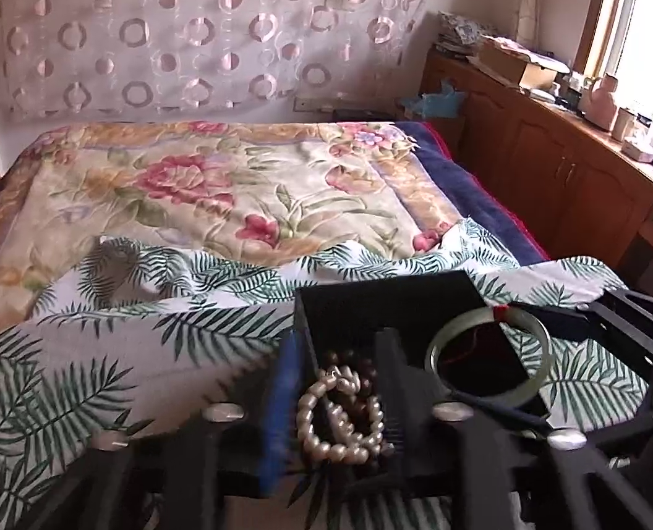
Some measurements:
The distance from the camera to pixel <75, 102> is 58.7 in.
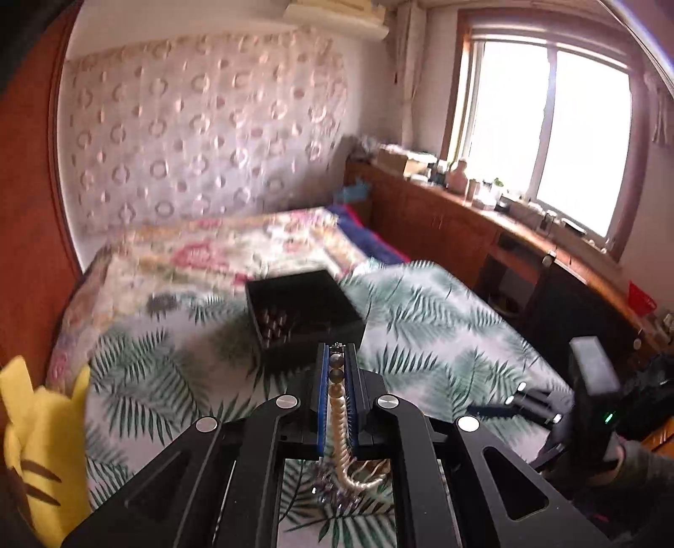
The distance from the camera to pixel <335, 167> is 85.0 in.
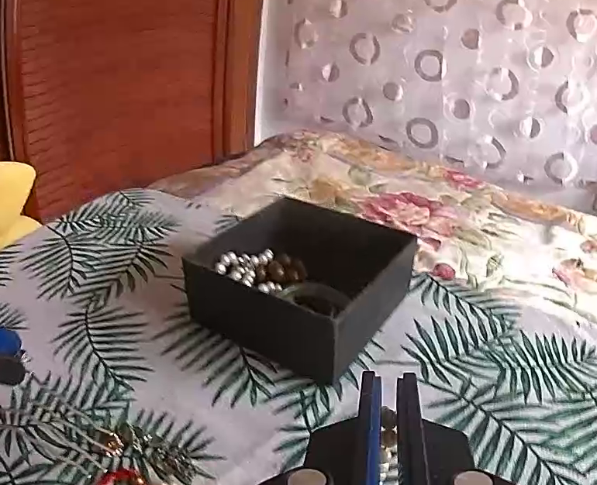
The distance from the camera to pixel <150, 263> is 17.0 in.
